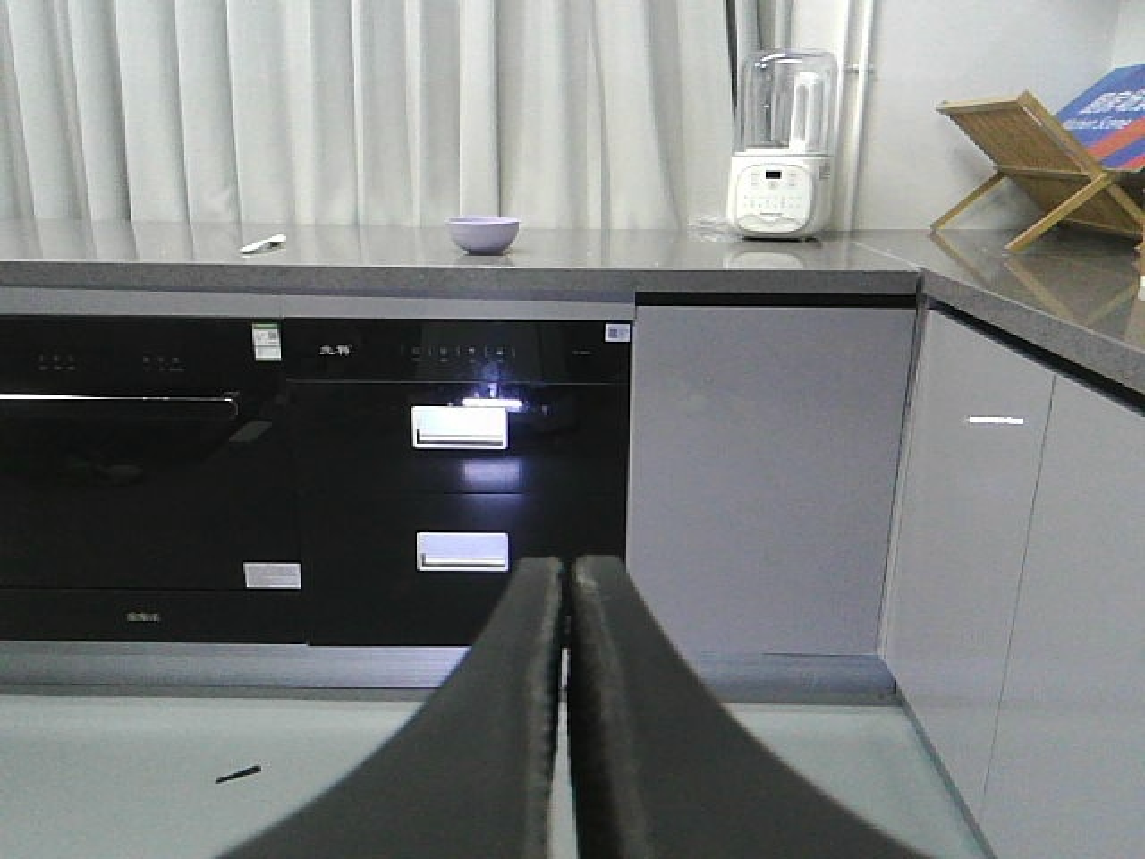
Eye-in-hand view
How long do you think the white blender is? It's about 0.37 m long.
how far is the bowl at pixel (478, 233) from the wooden rack at pixel (1020, 135) in real life It comes to 0.99 m.
